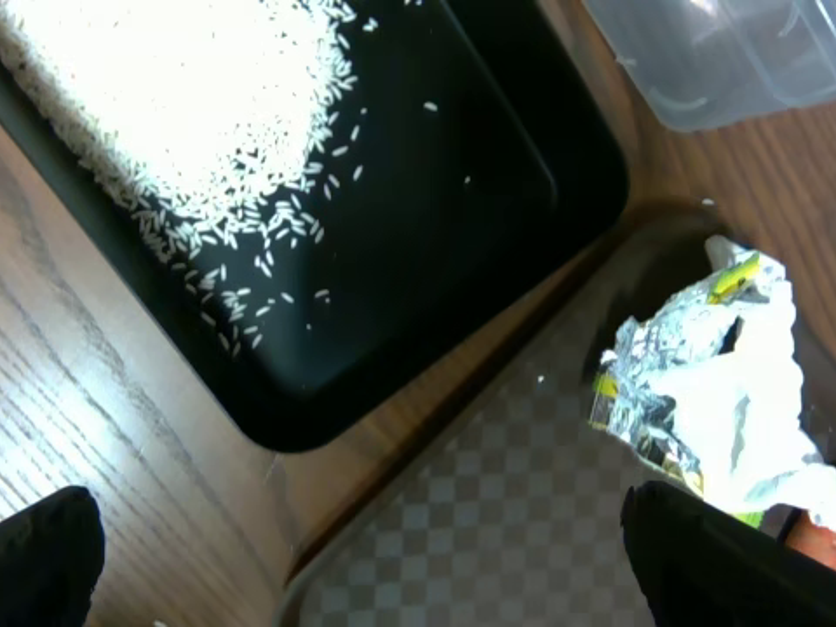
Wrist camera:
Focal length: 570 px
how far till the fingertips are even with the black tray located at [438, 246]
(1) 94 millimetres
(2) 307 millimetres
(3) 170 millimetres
3
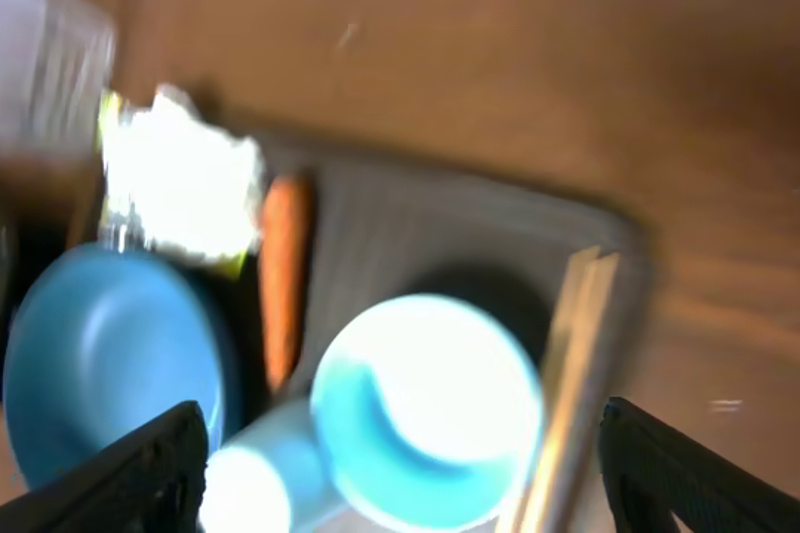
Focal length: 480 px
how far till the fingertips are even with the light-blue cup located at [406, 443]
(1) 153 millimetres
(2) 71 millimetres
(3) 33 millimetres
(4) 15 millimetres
1
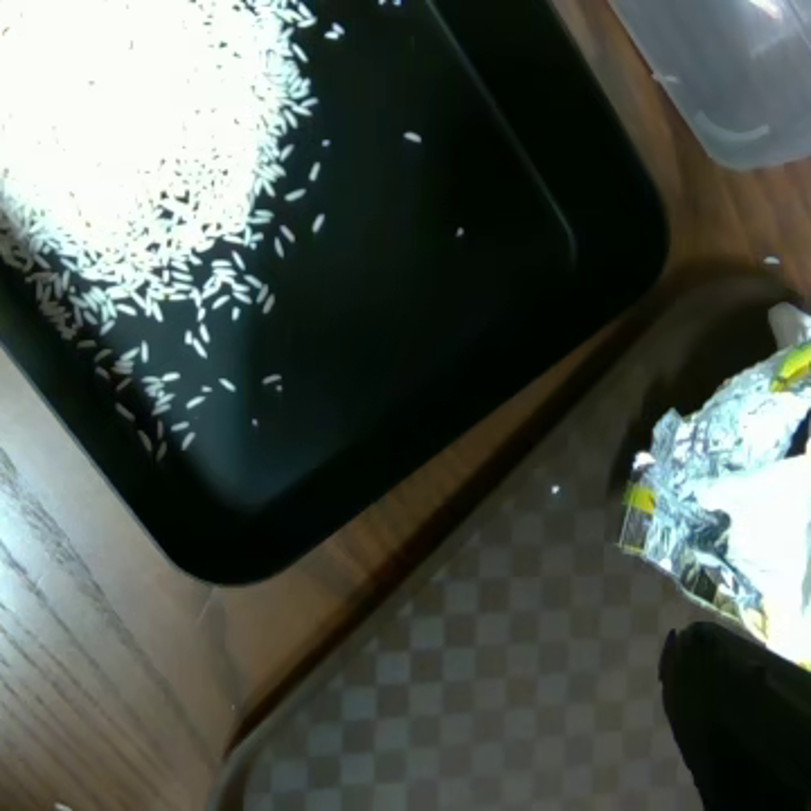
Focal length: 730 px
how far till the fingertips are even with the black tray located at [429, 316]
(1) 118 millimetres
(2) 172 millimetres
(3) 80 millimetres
2
